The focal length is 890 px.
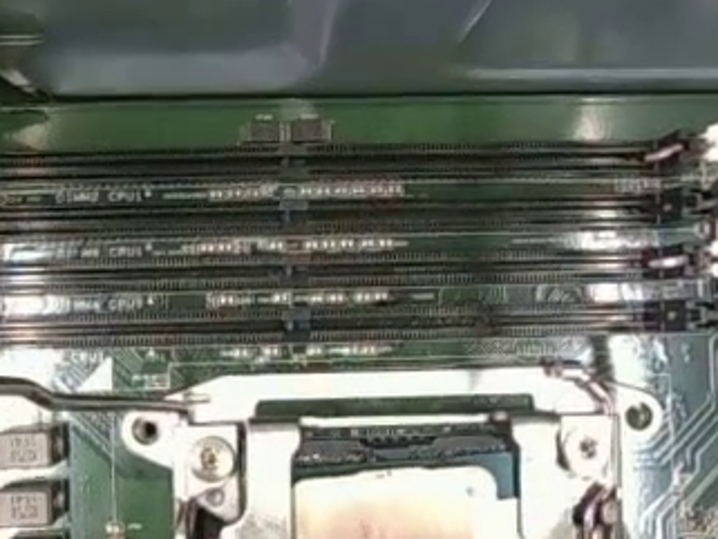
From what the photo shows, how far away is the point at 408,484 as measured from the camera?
0.530 ft

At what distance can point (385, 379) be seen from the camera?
169 millimetres

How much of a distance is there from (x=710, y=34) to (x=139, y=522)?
13.3cm

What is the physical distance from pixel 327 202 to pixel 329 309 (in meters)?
0.020

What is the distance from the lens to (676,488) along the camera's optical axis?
17.6 cm

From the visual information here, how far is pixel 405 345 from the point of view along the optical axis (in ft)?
0.558

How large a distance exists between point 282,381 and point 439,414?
3.0cm

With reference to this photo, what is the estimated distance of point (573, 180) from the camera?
175 millimetres

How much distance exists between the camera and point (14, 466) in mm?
156

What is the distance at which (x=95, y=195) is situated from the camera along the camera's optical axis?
6.52 inches

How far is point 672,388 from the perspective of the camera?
17.7cm

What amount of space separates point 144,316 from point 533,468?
0.256 feet

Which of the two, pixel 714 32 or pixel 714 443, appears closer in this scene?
pixel 714 32

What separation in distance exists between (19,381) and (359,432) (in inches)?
2.56

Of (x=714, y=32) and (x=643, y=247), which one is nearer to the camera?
(x=714, y=32)

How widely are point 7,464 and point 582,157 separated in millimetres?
123

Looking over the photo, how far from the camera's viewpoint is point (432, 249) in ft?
0.563

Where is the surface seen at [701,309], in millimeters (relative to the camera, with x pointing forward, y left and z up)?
(166, -62, -7)

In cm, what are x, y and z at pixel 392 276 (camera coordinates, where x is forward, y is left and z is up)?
(17.0, -0.6, -0.1)

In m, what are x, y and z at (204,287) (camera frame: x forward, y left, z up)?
(0.167, 0.029, -0.003)
